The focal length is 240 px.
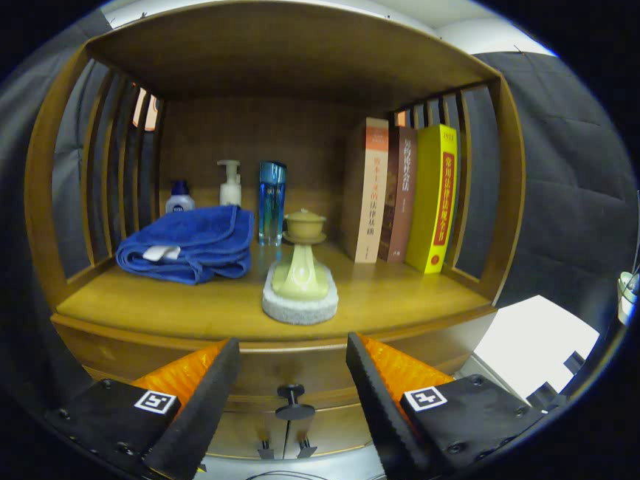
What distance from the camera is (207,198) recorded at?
1.485 feet

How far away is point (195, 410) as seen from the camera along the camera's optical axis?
5.7 cm

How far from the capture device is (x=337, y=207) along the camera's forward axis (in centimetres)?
53.0

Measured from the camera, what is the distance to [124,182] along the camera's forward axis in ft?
0.917

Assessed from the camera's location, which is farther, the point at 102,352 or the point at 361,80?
the point at 361,80

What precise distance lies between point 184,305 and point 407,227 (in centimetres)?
35.8

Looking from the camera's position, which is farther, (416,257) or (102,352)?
(416,257)

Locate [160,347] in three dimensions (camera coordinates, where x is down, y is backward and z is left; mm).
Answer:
(98, -142, 123)

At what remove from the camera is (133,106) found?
0.793 feet

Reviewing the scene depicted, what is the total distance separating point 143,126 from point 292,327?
44.5 centimetres

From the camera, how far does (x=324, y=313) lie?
0.682 ft

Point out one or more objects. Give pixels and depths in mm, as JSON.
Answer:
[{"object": "drawer", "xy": [260, 372], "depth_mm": 162}, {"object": "dark cap", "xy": [179, 187], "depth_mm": 401}, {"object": "countertop", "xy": [164, 306], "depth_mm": 195}, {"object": "tall blue bottle", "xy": [272, 203], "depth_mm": 444}, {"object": "white pump bottle", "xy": [229, 184], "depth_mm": 428}, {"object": "pale green dish brush", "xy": [301, 269], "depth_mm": 222}]

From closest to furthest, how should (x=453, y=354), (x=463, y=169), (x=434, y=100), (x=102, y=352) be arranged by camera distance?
(x=102, y=352) < (x=453, y=354) < (x=463, y=169) < (x=434, y=100)

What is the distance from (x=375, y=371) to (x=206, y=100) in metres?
0.579

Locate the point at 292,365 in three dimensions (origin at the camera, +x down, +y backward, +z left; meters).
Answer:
(0.114, -0.166, 0.019)

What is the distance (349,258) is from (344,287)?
0.388ft

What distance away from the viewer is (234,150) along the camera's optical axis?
0.442 meters

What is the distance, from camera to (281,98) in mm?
436
